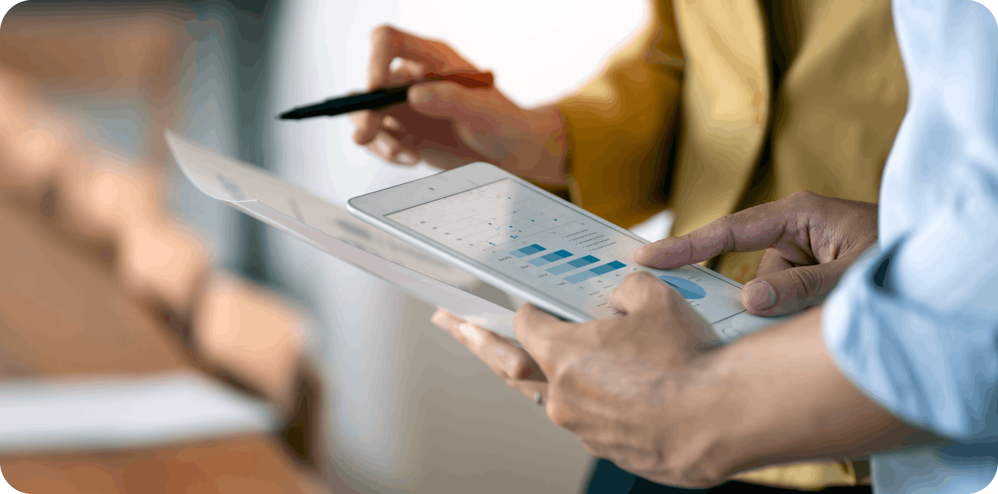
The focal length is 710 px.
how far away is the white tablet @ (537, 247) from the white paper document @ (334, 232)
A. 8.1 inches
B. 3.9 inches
B.
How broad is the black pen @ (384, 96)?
0.5 inches.
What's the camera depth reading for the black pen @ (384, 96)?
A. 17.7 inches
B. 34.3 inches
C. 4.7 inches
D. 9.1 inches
A.
